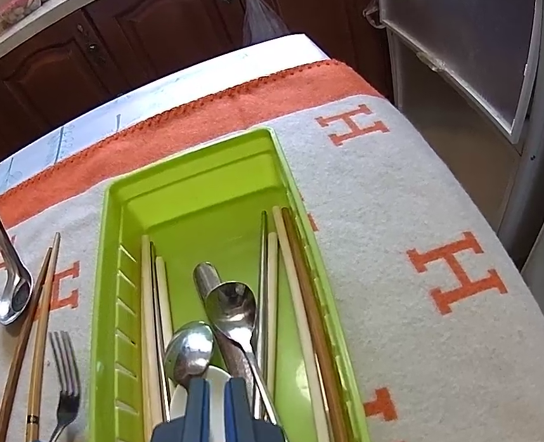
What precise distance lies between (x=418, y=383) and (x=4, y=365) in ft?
0.931

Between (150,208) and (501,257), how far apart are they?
23.4 centimetres

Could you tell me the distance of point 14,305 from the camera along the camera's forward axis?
0.260 meters

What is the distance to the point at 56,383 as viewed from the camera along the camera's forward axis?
0.209 metres

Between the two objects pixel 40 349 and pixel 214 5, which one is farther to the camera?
pixel 214 5

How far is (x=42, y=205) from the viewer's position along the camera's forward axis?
34.5 centimetres

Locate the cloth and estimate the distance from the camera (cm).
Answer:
[467,358], 17.0 cm

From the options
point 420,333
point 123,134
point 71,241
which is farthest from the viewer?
point 123,134

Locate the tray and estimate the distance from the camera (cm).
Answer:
[117, 206], 24.8 cm

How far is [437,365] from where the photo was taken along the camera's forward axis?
0.172 metres

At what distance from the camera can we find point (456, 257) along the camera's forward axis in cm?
20.8

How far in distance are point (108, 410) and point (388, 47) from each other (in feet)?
3.801

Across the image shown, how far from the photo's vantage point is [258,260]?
0.771 ft

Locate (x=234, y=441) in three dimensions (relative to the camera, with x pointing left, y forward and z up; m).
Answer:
(0.008, 0.085, -0.055)

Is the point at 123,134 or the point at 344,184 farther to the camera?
the point at 123,134

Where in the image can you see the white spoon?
[179,409]

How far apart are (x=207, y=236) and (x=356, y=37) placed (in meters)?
0.975

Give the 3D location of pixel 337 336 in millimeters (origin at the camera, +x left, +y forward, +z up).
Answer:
(-26, 146, -44)

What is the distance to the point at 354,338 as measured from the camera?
192mm

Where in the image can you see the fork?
(64, 377)

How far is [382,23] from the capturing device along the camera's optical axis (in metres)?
0.910
